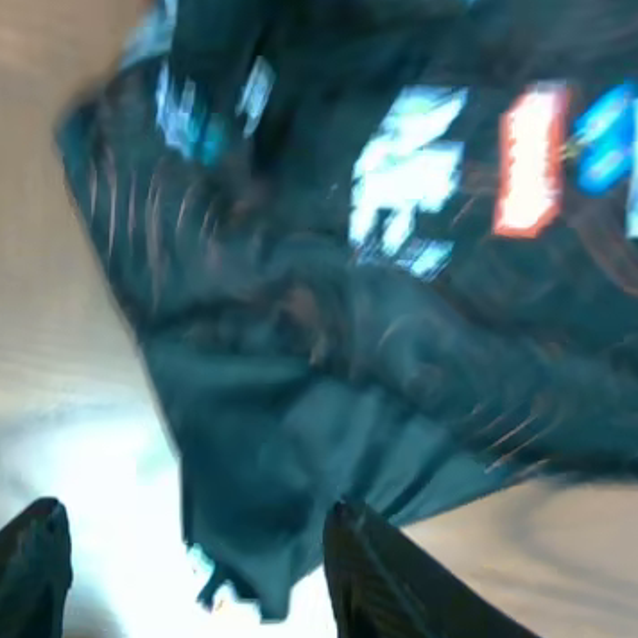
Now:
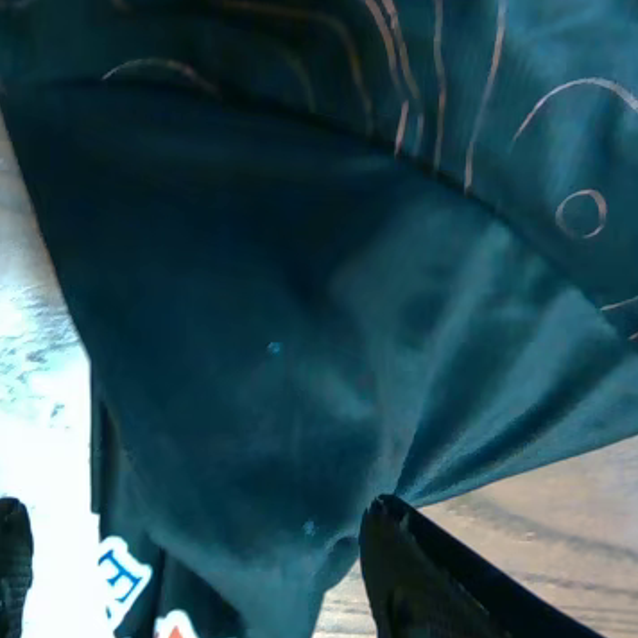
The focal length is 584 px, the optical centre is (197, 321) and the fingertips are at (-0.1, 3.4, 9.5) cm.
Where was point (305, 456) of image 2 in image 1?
[279, 505]
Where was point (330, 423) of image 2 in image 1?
[289, 490]
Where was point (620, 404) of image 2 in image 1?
[456, 480]
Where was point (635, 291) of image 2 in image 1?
[458, 415]
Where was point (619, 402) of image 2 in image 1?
[455, 478]
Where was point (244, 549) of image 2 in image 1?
[249, 550]
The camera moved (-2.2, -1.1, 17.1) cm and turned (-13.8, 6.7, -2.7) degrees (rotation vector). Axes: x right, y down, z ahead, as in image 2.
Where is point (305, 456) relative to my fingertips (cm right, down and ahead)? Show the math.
In image 1: (279, 505)
Lens distortion: small
With the camera's turn undone = (279, 505) rotated by (13.8, -6.7, 2.7) degrees = (203, 359)
Disparity in x = 203 − 305 = -102 px
Pixels from centre = 203 − 197 = 6 px
Depth = (focal length × move right − pixels from centre × move ahead) / disparity = (584 × (-2.2) − 6 × 17.1) / (-102) = (-1284.8 − 102.6) / (-102) = -1387.4 / (-102) = 13.6 cm
Right of the camera = (x − centre x) × depth / focal length = (305 − 197) × 13.6 / 584 = 2.5 cm
Down from the camera = (y − centre y) × depth / focal length = (456 − 321) × 13.6 / 584 = 3.1 cm
Offset = (right, down, depth) − fingertips = (2.5, 3.1, 13.6) − (-0.1, 3.4, 9.5) = (2.6, -0.3, 4.1) cm
Between the fingers? no
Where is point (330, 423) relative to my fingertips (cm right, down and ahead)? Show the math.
In image 1: (289, 490)
Lens distortion: small
With the camera's turn undone = (289, 490) rotated by (13.8, -6.7, 2.7) degrees = (213, 346)
Disparity in x = 213 − 330 = -117 px
Pixels from centre = 213 − 197 = 16 px
Depth = (focal length × move right − pixels from centre × move ahead) / disparity = (584 × (-2.2) − 16 × 17.1) / (-117) = (-1284.8 − 273.6) / (-117) = -1558.4 / (-117) = 13.3 cm
Right of the camera = (x − centre x) × depth / focal length = (330 − 197) × 13.3 / 584 = 3.0 cm
Down from the camera = (y − centre y) × depth / focal length = (423 − 321) × 13.3 / 584 = 2.3 cm
Offset = (right, down, depth) − fingertips = (3.0, 2.3, 13.3) − (-0.1, 3.4, 9.5) = (3.1, -1.1, 3.8) cm
Between the fingers? no
